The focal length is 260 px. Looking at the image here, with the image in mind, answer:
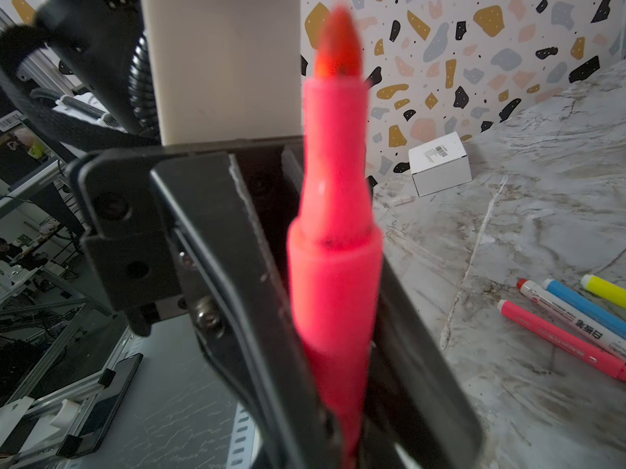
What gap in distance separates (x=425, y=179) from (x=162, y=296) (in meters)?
0.456

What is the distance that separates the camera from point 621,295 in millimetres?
229

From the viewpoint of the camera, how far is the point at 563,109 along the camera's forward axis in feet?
1.449

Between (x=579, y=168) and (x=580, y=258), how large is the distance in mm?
155

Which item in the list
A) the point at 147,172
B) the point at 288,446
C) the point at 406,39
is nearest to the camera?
the point at 288,446

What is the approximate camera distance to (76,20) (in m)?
0.115

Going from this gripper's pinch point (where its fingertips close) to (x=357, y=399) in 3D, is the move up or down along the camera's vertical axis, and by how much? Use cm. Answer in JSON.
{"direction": "up", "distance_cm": 2.2}

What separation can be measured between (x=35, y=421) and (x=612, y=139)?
1.238 m

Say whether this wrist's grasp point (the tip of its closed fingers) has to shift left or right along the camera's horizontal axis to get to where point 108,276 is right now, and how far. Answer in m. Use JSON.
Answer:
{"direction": "left", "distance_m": 0.069}

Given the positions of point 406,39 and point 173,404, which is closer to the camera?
point 173,404

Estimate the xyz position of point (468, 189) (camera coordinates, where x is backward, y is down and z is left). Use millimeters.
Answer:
(-433, -72, -266)

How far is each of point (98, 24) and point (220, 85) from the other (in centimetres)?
8.0

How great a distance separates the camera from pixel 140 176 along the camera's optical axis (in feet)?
0.245

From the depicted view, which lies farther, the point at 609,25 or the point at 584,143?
the point at 609,25

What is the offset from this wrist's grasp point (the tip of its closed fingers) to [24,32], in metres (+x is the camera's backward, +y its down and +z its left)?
(-0.021, -0.129, 0.126)

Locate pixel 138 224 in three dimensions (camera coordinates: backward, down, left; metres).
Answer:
(-0.080, -0.003, 0.051)

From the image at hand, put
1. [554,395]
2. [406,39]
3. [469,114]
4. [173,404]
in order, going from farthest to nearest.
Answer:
[469,114] → [406,39] → [173,404] → [554,395]

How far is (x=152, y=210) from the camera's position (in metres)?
0.080

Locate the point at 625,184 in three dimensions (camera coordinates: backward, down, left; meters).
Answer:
(-0.303, -0.058, -0.386)

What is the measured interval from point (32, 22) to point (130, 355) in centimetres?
68.8

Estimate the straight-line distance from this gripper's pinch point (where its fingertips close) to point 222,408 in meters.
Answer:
0.378

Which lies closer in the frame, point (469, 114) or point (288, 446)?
point (288, 446)

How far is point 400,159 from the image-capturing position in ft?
2.051

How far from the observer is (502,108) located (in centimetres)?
55.7

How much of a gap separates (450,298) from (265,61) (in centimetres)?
33.1

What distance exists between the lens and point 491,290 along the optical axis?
0.305 meters

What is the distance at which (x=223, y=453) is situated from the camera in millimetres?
347
